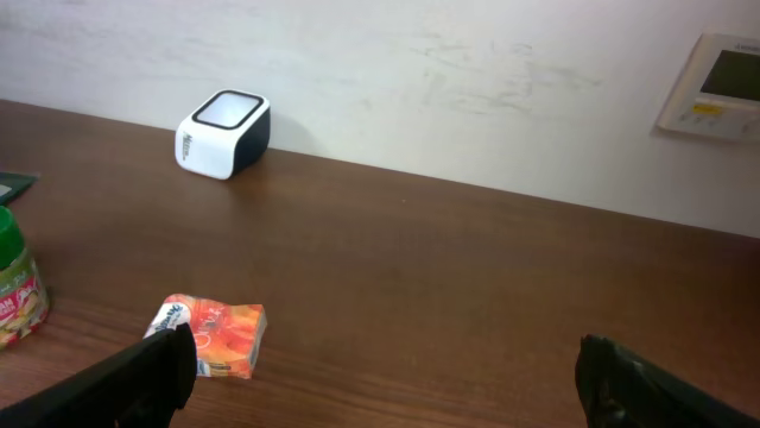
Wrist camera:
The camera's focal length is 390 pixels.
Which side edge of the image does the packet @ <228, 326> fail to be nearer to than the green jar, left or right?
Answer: left
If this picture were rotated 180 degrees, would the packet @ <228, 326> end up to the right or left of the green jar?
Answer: left
